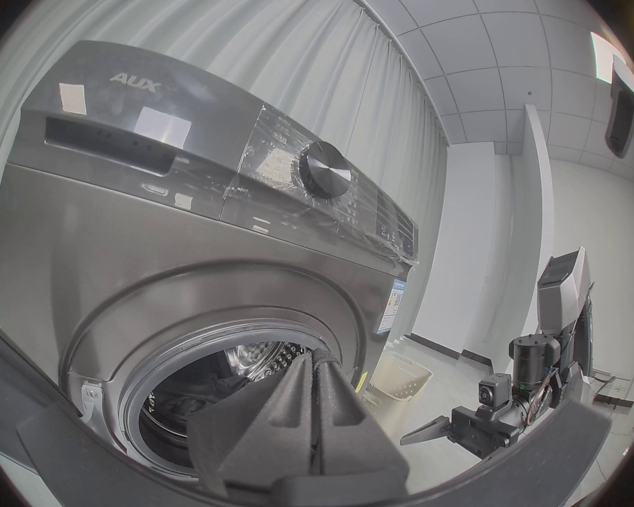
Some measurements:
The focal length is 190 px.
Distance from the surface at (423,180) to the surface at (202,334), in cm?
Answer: 209.8
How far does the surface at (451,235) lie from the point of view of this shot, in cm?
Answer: 209.2
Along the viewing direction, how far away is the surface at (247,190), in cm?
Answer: 14.0
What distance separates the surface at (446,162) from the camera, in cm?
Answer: 225.7
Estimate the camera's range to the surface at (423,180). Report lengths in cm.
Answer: 166.8
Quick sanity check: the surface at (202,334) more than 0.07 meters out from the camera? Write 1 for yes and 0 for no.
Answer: 1
